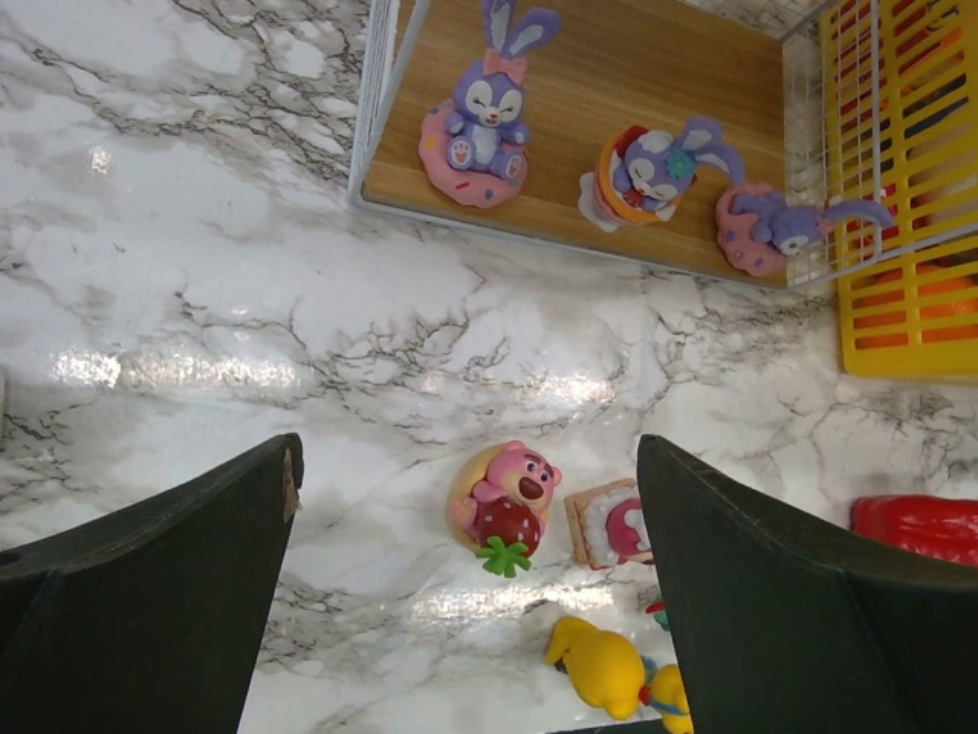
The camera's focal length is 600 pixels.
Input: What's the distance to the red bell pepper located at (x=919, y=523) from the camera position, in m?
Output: 0.380 m
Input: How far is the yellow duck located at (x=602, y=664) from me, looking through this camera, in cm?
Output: 29.3 cm
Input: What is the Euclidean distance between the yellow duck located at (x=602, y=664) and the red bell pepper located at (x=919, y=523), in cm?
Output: 24.1 cm
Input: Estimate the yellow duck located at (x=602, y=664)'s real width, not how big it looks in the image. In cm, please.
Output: 3.4 cm
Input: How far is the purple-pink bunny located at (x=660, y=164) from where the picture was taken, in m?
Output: 0.294 m
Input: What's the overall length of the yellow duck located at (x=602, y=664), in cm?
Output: 5.4 cm
